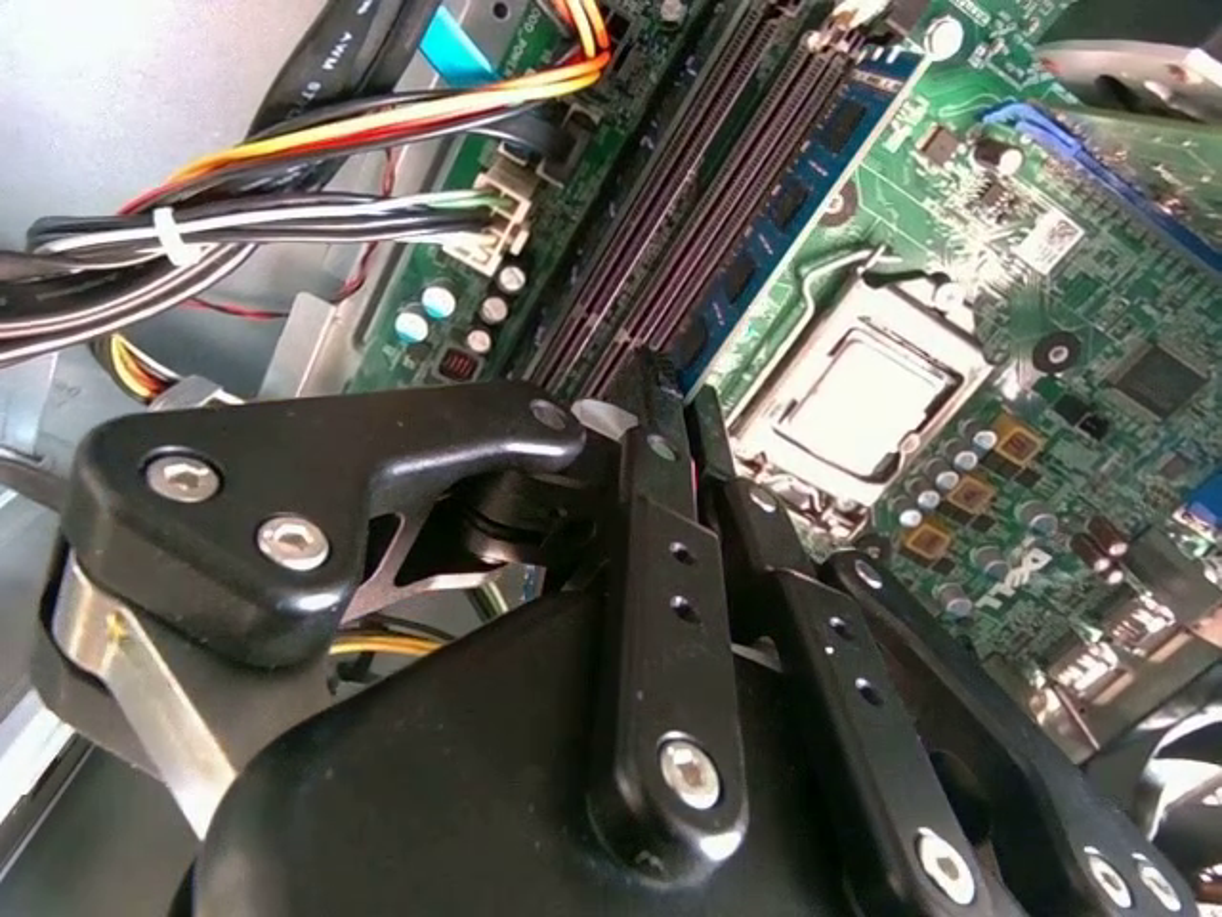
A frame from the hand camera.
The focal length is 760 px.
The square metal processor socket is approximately 56 mm in width.
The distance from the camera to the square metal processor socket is 192 mm.
